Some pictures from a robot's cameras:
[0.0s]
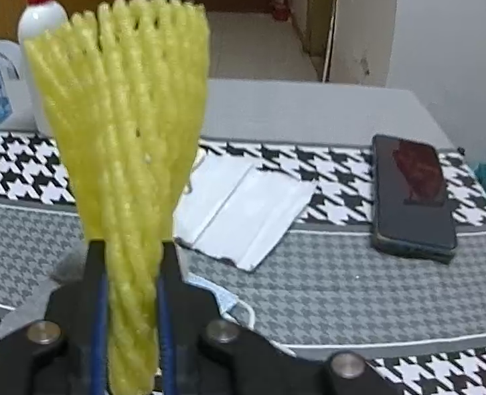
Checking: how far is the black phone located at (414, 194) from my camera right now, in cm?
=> About 35.1 cm.
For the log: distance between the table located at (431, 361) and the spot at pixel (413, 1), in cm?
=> About 121.5 cm.
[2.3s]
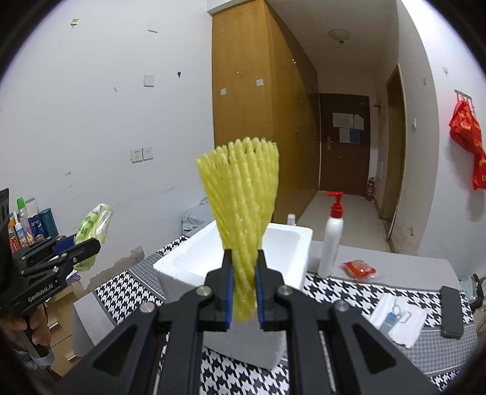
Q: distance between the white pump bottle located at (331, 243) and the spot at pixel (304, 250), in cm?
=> About 16.2 cm.
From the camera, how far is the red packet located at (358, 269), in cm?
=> About 36.0 cm.
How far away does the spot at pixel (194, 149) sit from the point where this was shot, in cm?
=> About 145.5 cm.
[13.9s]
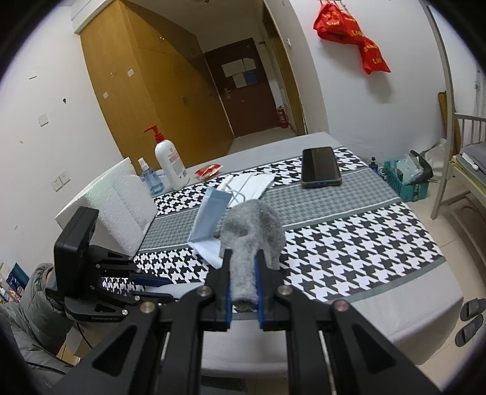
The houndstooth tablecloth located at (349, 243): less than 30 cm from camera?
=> Yes.
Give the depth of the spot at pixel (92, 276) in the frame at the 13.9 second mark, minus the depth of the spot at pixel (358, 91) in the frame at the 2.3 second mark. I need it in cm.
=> -240.9 cm.
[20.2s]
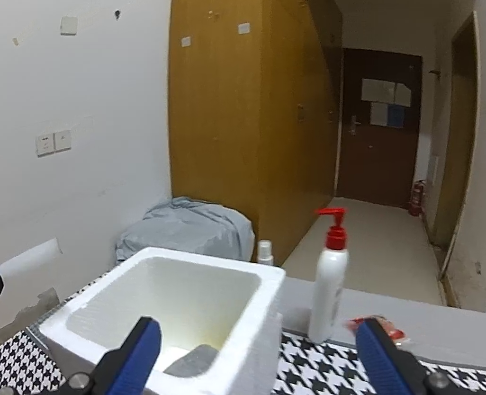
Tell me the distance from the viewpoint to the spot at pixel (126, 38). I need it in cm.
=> About 124.9 cm.
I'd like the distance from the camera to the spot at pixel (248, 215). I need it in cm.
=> About 158.0 cm.
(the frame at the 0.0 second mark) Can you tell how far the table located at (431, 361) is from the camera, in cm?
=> About 23.7 cm.
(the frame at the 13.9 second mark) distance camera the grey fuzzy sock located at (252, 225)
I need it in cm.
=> About 13.1 cm.
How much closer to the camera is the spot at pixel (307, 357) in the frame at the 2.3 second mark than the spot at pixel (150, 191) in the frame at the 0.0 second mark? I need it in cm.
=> 7.7 cm.
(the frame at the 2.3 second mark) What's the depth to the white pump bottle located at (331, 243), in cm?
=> About 35.1 cm.
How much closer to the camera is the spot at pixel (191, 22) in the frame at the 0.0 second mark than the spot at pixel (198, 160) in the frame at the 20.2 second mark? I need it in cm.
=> 151.5 cm.
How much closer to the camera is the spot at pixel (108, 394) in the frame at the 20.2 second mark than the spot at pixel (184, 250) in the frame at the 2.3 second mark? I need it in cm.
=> 18.3 cm.
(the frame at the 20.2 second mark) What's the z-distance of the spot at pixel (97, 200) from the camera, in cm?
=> About 126.6 cm.
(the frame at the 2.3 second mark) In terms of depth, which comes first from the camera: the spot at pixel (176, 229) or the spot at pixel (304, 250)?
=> The spot at pixel (304, 250).
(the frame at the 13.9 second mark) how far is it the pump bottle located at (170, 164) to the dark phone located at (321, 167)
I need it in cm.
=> About 37.5 cm.
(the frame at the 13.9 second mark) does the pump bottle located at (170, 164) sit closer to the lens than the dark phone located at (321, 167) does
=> No.
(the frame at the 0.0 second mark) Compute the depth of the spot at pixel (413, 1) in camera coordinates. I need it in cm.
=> About 112.7 cm.
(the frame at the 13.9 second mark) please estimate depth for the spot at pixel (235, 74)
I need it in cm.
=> About 302.8 cm.
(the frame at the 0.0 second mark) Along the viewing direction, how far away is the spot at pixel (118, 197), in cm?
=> About 11.3 cm.
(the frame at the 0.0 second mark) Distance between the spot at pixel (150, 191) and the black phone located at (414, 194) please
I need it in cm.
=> About 29.8 cm.
